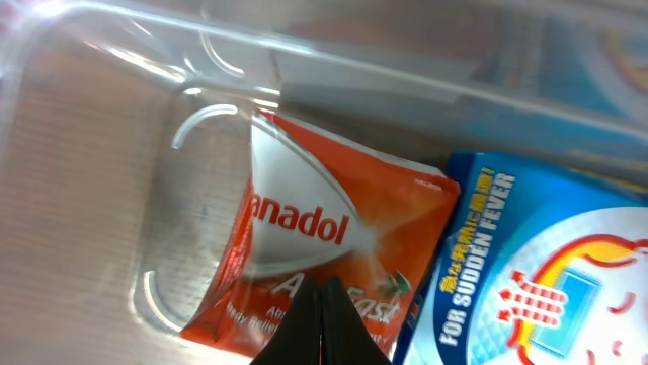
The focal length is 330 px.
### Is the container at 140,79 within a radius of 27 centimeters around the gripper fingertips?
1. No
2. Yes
2

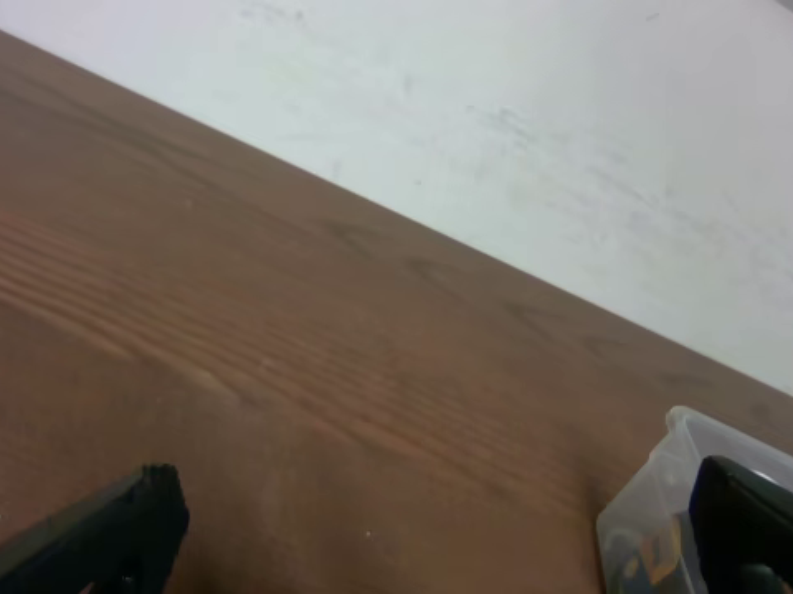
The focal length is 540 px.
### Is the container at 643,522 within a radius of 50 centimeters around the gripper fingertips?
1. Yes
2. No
1

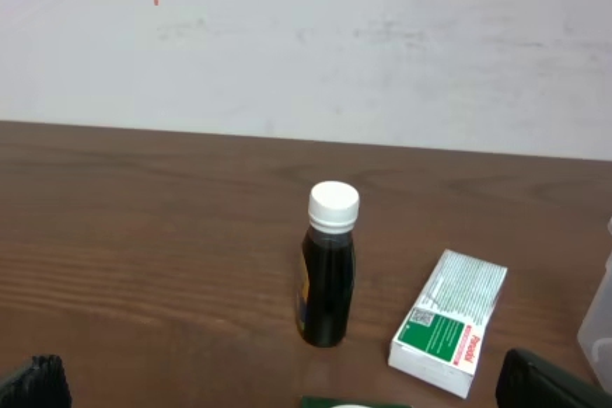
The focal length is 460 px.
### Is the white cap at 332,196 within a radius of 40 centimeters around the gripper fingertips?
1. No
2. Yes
2

